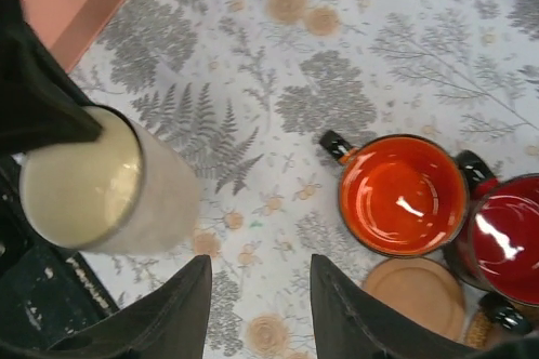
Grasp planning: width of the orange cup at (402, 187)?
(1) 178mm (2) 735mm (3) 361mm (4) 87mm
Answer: 4
